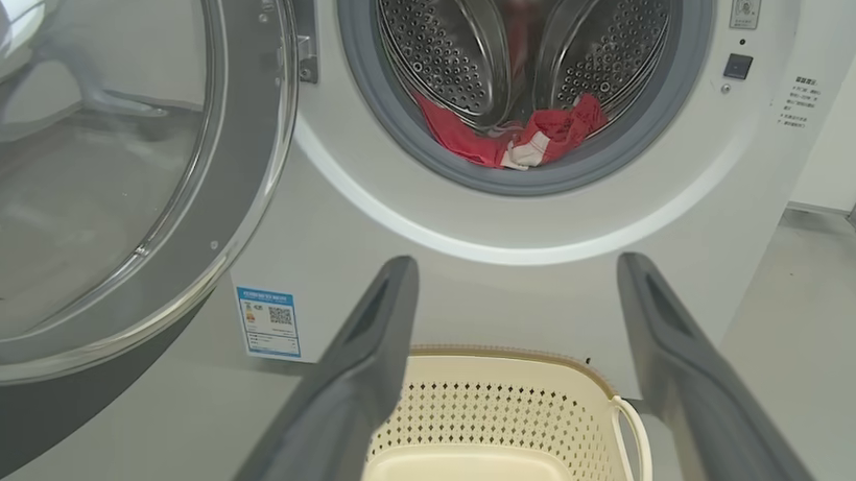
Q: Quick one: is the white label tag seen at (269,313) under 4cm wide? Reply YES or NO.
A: NO
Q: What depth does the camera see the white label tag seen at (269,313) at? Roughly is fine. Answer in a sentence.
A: The camera is separated from the white label tag seen at (269,313) by 58cm.
